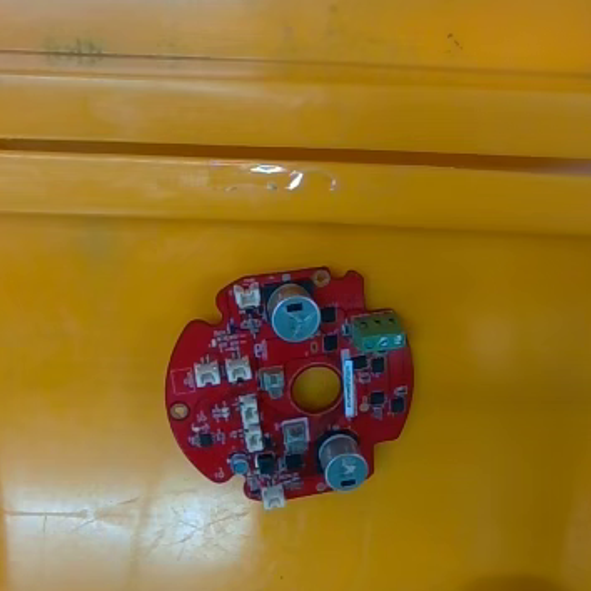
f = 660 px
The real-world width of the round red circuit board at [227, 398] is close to 9 cm.
